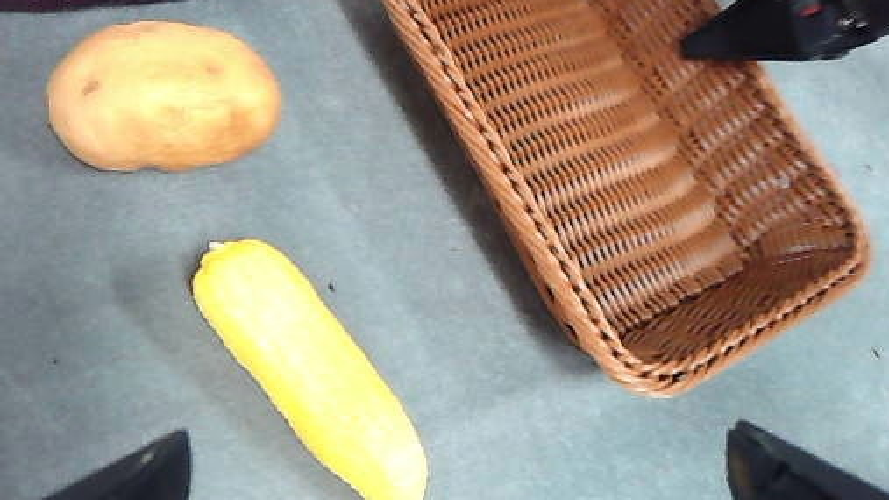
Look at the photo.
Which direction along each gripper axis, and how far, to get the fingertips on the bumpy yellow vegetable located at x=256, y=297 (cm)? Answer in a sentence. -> Using the gripper's own axes, the move from the fingertips to the bumpy yellow vegetable located at x=256, y=297 is 8.2 centimetres to the left, 4.2 centimetres down and 18.2 centimetres forward.
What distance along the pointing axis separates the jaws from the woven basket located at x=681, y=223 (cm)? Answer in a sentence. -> In the gripper's forward direction, the gap from the tips to the woven basket measures 33.4 centimetres.
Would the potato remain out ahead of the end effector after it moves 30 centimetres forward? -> No.
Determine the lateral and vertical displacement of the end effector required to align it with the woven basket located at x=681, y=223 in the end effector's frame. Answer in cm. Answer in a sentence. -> To line the gripper up with the woven basket located at x=681, y=223 in its own frame, it should move 12.8 centimetres to the right and 5.4 centimetres down.
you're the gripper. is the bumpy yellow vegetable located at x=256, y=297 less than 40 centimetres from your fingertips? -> Yes.
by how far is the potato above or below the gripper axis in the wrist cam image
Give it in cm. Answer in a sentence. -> Seen from the wrist camera, the potato sits off the gripper axis vertically, at 3.2 centimetres up.
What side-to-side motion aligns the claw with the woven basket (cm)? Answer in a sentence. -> The TCP must translate sideways to align with the woven basket, by 12.8 centimetres to the right.
